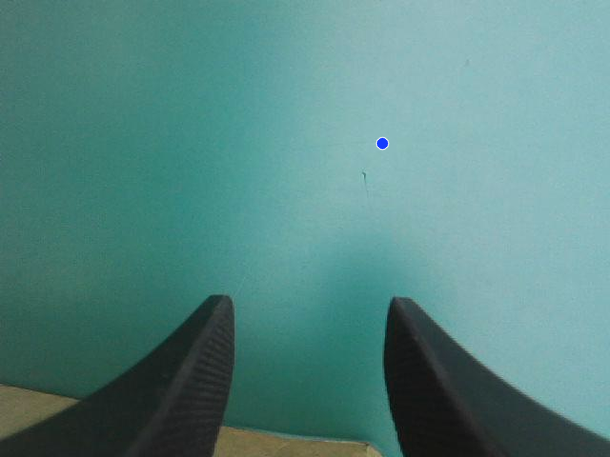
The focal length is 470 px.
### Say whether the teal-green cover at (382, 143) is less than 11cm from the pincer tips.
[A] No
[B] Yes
A

